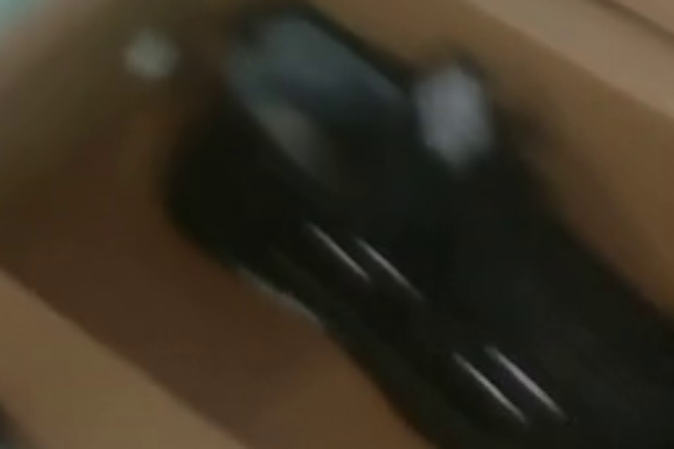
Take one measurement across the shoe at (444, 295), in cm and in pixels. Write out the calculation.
Real span ≈ 10.6 cm
Endpoints: (372, 382), (541, 181)
Apparent span = sqrt((541 - 372)^2 + (382 - 181)^2) = 263 px
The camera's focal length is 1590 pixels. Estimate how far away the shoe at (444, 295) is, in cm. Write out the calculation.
Distance = focal length * real span / apparent span = 1590 * 10.6 / 263 = 64.1 cm
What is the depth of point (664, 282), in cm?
65.3
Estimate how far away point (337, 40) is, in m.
0.661
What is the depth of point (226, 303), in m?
0.659
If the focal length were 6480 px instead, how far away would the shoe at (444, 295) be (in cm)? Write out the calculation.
Distance = focal length * real span / apparent span = 6480 * 10.6 / 263 = 261.2 cm
